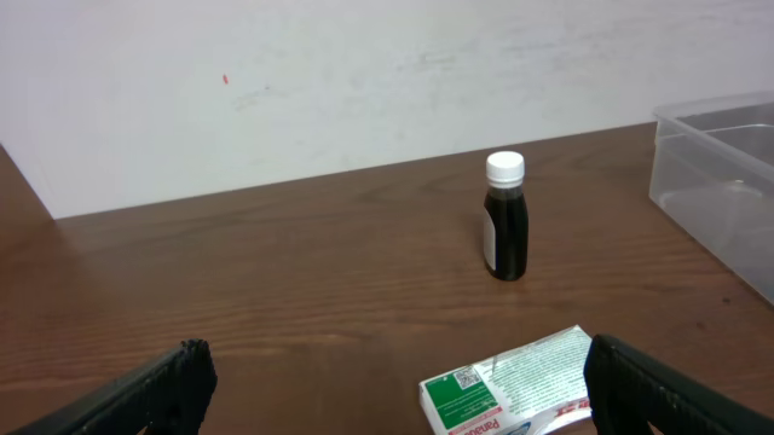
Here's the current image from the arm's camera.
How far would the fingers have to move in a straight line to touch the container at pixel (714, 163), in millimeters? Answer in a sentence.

From the end effector fingertips to the container at pixel (714, 163) it is 368mm.

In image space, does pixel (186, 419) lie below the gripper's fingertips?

Yep.

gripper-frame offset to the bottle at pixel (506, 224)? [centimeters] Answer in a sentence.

Using the gripper's own axes, the move from the fingertips to the bottle at pixel (506, 224) is 9.8cm right, 7.7cm down and 22.3cm forward.

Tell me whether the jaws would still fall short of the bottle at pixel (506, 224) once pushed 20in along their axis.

nope

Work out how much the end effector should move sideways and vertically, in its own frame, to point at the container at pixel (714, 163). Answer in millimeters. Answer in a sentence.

To line the gripper up with the container at pixel (714, 163) in its own frame, it should move 273mm right and 30mm down.

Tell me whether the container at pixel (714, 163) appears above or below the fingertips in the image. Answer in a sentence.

The container at pixel (714, 163) appears above the fingertips in the image.

